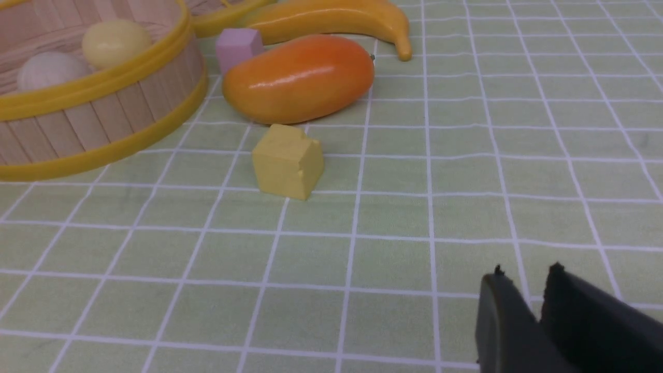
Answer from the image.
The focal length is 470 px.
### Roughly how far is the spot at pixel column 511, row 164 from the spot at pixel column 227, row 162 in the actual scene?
About 8.2 inches.

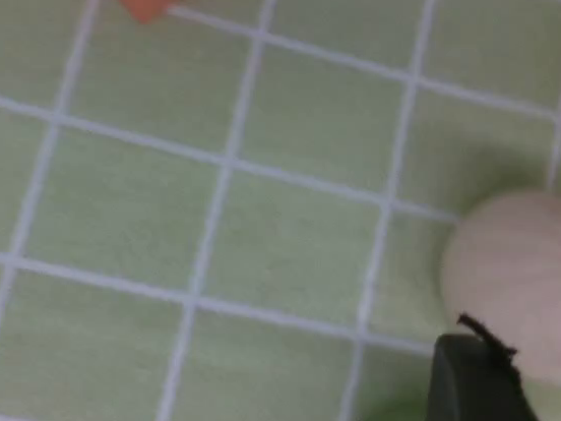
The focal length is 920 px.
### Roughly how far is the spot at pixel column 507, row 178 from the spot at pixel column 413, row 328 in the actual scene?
About 2.2 inches.

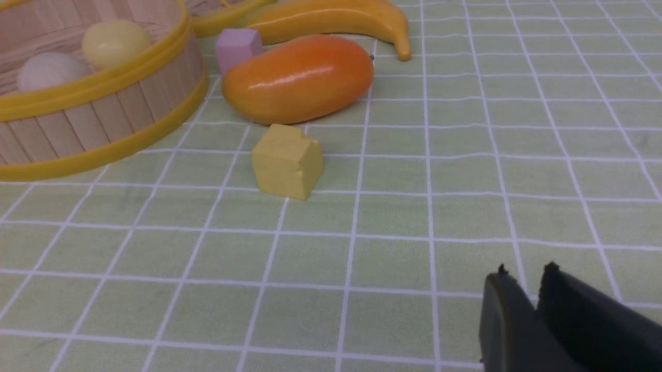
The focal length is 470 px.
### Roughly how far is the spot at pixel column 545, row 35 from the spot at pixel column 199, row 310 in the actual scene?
About 16.3 inches.

